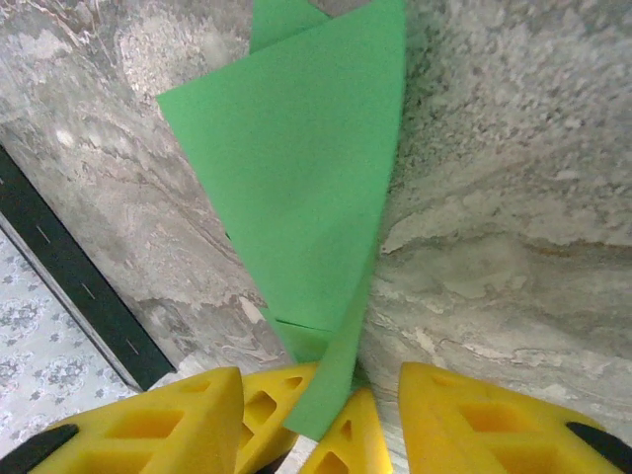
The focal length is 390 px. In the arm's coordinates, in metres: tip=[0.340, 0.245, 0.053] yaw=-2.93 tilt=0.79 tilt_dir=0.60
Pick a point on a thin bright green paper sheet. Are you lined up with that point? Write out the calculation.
Thin bright green paper sheet: at (286, 132)
Where the gripper would land, going straight down: (405, 295)
Offset right in the picture ≈ -0.036 m
Offset up in the picture ≈ 0.043 m
Picture right, in the arm's axes = (cos(yaw), sin(yaw)) = (cos(-2.93), sin(-2.93)) = (-0.978, -0.210)
Picture up, in the arm's axes = (-sin(yaw), cos(yaw)) = (0.210, -0.978)
Move = offset right * picture right + offset up * picture up = -0.036 * (-0.978, -0.210) + 0.043 * (0.210, -0.978) = (0.044, -0.034) m
New position = tip + move = (0.340, 0.245) + (0.044, -0.034) = (0.384, 0.211) m
Length of the move = sqrt(0.044^2 + (-0.034)^2) = 0.056 m
Lined up (within 0.02 m)? 0.056 >= 0.02, so no
